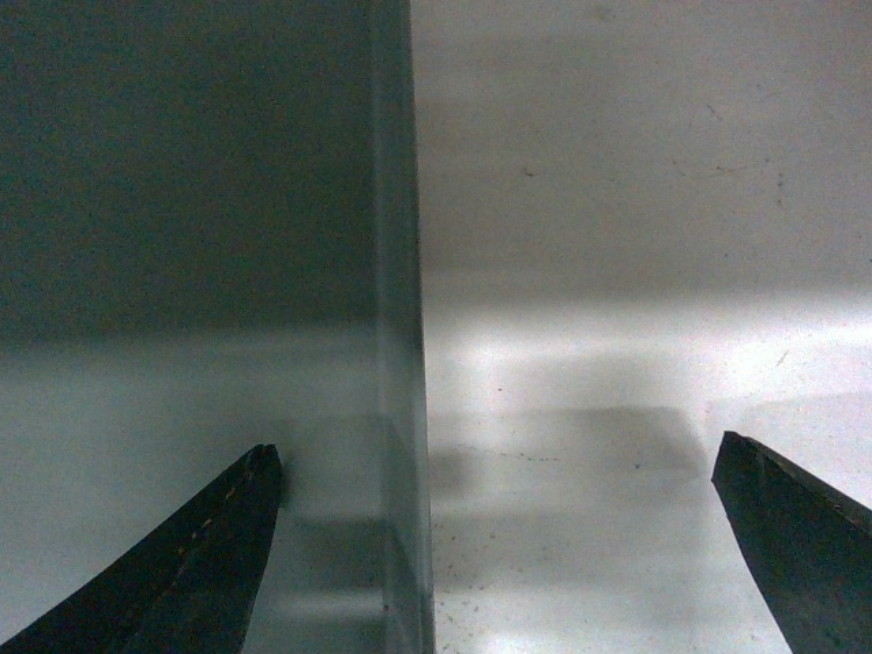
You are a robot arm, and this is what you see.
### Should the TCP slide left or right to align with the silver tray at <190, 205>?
left

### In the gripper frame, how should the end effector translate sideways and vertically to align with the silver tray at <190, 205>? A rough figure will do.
left 6cm, up 4cm

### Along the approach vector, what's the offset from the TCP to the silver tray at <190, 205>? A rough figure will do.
4cm

